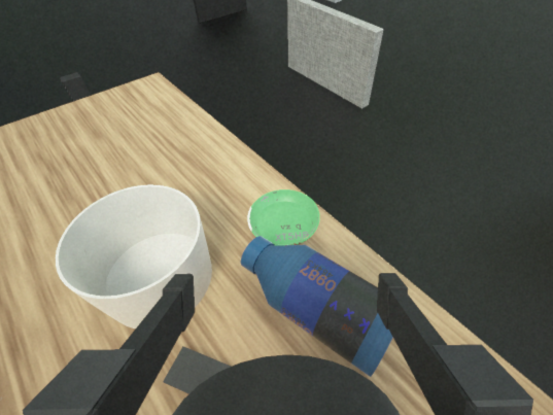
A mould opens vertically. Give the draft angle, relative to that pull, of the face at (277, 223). About 90°
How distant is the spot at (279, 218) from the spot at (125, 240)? About 145 millimetres
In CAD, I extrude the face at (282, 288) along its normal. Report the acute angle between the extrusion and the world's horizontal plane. About 45°
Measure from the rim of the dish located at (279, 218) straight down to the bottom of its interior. About 10 millimetres
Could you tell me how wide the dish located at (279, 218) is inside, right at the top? About 69 millimetres
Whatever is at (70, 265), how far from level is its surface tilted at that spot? About 87°
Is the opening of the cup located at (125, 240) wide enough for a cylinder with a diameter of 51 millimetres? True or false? True
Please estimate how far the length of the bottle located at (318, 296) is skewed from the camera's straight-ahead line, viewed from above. About 50°
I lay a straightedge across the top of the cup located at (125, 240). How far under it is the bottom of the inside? About 63 millimetres
